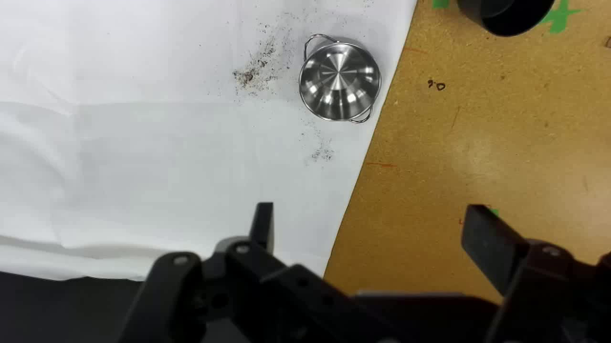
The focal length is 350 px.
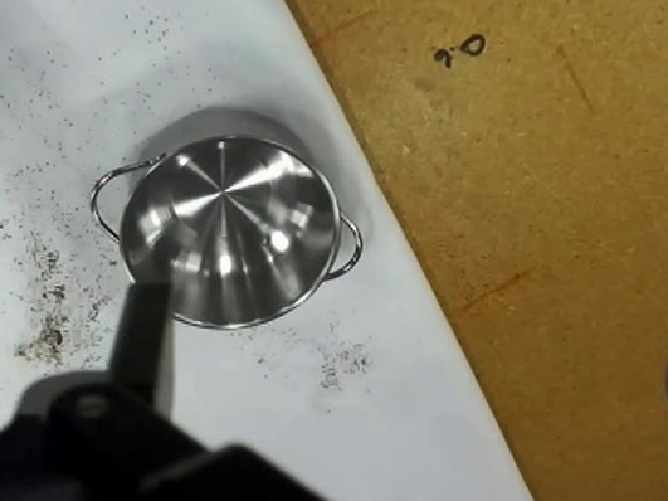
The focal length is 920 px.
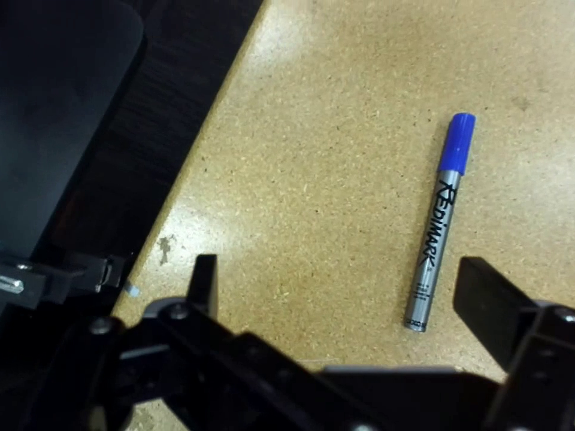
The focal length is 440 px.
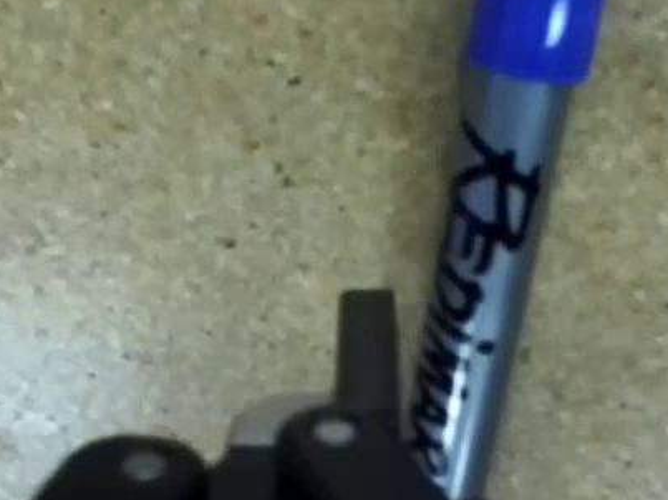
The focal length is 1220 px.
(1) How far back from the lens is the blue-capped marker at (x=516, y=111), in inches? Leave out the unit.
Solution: 6.7
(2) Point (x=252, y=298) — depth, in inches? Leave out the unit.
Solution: 7.8
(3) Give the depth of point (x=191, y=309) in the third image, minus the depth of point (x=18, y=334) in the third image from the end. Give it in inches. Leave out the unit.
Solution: -17.9
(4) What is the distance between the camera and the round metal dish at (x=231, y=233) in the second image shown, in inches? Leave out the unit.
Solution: 20.8
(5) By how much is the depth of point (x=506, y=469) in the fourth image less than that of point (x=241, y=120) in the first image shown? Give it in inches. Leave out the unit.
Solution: 16.2
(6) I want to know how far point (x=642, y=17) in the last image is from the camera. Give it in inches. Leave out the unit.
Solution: 7.1
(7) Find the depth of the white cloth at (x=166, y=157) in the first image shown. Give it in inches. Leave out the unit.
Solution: 26.5
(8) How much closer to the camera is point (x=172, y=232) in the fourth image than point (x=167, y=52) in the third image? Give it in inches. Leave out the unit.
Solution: 34.3
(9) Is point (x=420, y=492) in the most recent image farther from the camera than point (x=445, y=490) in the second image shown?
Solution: Nope
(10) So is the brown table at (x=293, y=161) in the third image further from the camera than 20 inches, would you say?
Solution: Nope
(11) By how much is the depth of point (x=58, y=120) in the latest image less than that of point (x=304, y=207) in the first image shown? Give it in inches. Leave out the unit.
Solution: 21.3
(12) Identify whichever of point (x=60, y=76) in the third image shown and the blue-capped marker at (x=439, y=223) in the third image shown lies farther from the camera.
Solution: blue-capped marker at (x=439, y=223) in the third image shown
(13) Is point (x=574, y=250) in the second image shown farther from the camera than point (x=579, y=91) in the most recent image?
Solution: Yep
